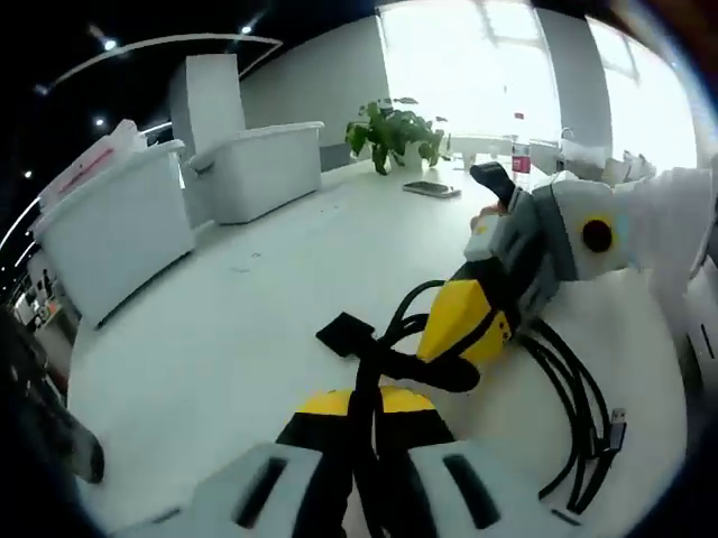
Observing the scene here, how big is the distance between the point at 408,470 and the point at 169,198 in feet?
1.94

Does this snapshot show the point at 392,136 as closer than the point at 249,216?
No

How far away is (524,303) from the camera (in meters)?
0.13

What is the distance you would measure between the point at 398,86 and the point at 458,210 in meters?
2.46

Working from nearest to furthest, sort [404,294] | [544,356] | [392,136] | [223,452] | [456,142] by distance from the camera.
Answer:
[223,452], [544,356], [404,294], [392,136], [456,142]

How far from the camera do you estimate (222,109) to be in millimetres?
1849

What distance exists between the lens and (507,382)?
0.13 m

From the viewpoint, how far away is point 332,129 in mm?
2550

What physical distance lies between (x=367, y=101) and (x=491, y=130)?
1.40 m

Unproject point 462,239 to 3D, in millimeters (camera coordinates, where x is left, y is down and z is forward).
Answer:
(-134, -48, 313)

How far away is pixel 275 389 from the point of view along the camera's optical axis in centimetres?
15.2

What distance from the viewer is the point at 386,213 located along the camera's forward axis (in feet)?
1.45

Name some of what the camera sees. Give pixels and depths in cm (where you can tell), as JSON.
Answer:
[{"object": "phone", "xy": [426, 188], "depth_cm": 53.4}, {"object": "potted plant", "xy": [393, 129], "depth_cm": 75.0}, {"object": "white desk", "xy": [224, 336], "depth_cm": 20.6}, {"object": "black data cable", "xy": [576, 382]}, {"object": "black Velcro strap", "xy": [348, 334], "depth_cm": 18.8}]

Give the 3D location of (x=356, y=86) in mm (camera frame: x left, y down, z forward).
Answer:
(129, -2172, 2125)

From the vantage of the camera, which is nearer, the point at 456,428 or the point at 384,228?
the point at 456,428

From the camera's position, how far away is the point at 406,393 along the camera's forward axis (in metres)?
0.10

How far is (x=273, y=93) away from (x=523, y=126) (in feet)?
11.91

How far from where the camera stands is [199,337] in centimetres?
20.8
